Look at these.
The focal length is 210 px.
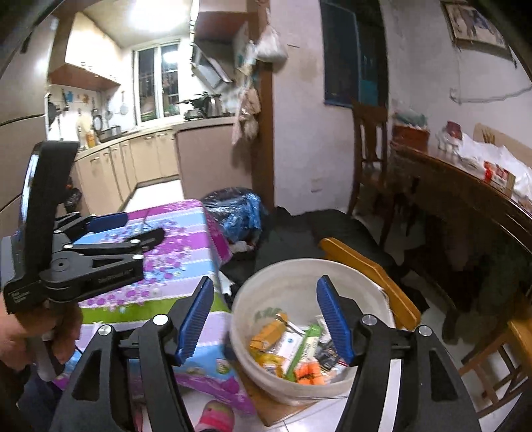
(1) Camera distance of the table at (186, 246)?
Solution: It's roughly 46.0 cm from the lens.
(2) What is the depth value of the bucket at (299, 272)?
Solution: Somewhere near 37.1 cm.
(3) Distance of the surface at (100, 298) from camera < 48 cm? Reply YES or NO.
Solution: YES.
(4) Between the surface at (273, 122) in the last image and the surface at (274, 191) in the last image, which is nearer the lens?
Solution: The surface at (273, 122) in the last image.
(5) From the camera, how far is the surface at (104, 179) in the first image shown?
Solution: Its depth is about 140.7 cm.
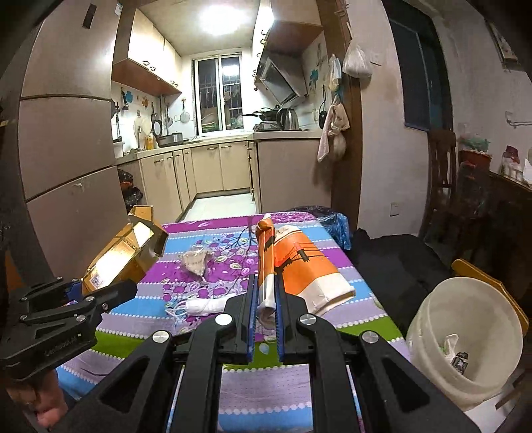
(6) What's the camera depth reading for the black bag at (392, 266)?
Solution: The black bag at (392, 266) sits about 83.5 cm away.
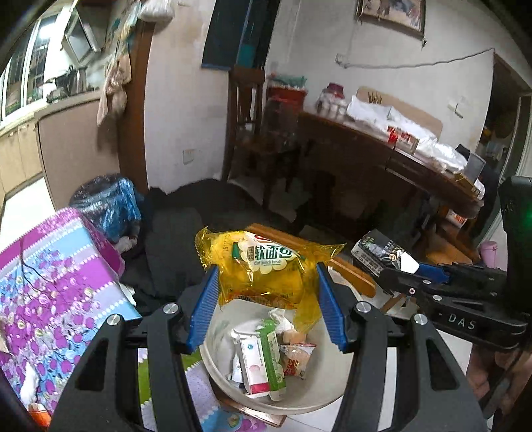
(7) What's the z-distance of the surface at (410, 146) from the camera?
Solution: Depth: 54.4 cm.
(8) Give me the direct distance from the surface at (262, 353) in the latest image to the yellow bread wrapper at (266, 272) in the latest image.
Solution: It comes to 32.7 cm.
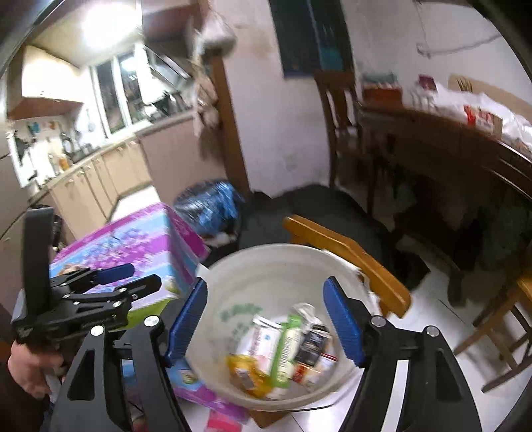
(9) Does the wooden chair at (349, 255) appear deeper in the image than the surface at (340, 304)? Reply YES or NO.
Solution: YES.
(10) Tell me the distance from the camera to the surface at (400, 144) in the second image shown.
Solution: The camera is 100.3 cm from the surface at (400, 144) in the second image shown.
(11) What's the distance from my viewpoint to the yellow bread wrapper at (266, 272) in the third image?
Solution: That's 11.8 cm.
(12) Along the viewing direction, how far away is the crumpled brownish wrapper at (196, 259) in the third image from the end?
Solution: It's about 38.0 cm away.
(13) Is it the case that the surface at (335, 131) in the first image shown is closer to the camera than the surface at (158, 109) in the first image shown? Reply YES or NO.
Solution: YES.
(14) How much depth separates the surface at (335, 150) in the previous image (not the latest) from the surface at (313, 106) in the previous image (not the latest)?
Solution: Around 88.3 cm, I think.
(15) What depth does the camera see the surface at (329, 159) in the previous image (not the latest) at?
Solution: Estimated at 71.5 cm.
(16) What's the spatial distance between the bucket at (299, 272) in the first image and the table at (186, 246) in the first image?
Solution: Straight line: 27.0 cm.
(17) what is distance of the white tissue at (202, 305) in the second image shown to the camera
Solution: I'd say 28.5 cm.
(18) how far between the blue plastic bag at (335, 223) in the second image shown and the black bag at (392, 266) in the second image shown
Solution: About 36.9 cm apart.
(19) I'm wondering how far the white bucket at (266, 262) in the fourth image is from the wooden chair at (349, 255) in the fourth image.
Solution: That's roughly 12.9 cm.
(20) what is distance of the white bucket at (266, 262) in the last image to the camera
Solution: I'd estimate 31.5 cm.
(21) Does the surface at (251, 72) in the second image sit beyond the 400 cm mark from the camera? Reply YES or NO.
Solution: NO.
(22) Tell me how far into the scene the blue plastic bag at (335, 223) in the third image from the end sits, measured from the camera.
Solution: It's about 101.6 cm away.
